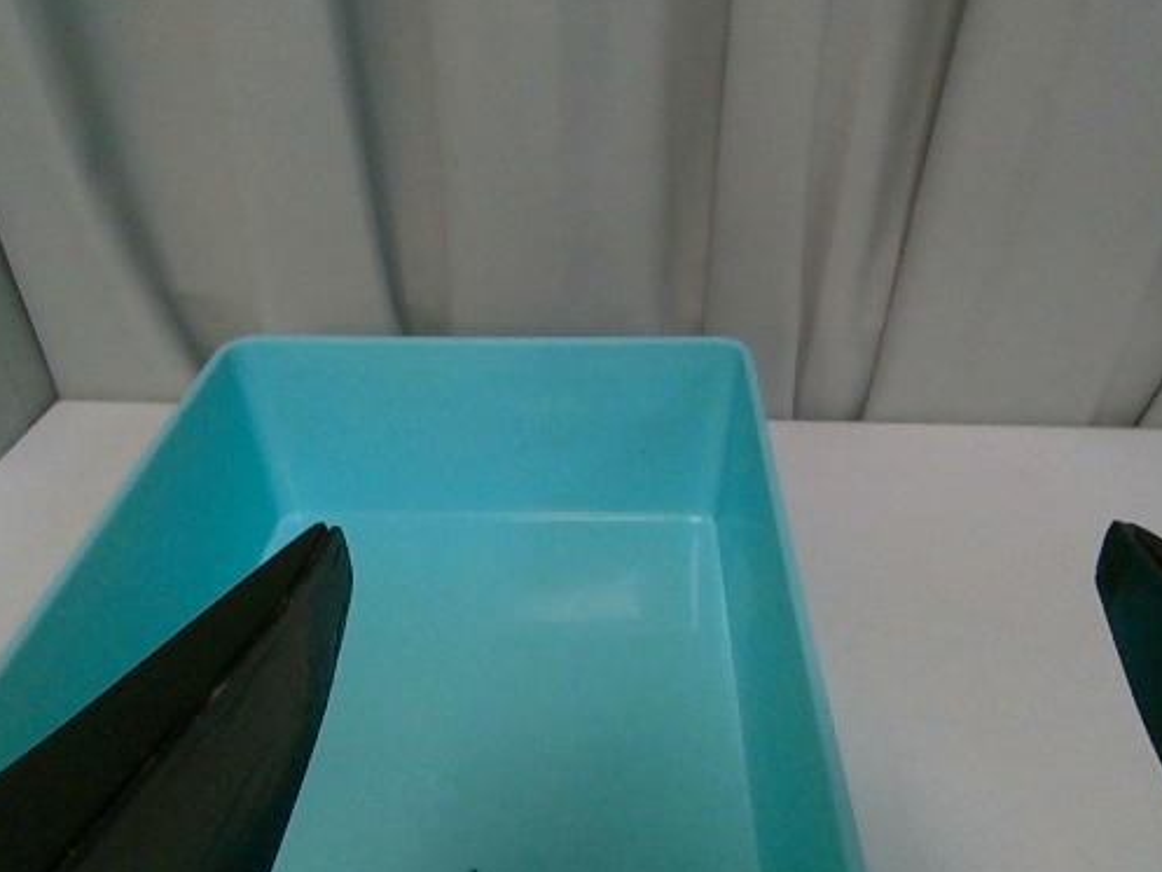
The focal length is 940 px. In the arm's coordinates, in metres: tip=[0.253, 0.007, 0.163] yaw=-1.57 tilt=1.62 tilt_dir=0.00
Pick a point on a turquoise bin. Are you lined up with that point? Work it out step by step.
Turquoise bin: pixel (576, 697)
Where the gripper would land if it went straight down: below the image
Gap right in the image ≈ -0.022 m
Gap up in the image ≈ 0.187 m
Image right, in the arm's axes = (cos(yaw), sin(yaw)) = (cos(-1.57), sin(-1.57)) = (0.001, -1.000)
Image up, in the arm's axes = (-sin(yaw), cos(yaw)) = (1.000, 0.001)
Move = gap right * image right + gap up * image up = -0.022 * (0.001, -1.000) + 0.187 * (1.000, 0.001) = (0.187, 0.022) m
New position = tip + move = (0.253, 0.007) + (0.187, 0.022) = (0.440, 0.029) m
Length of the move = sqrt(0.187^2 + 0.022^2) = 0.188 m
Lined up (within 0.02 m)? 0.188 >= 0.02, so no
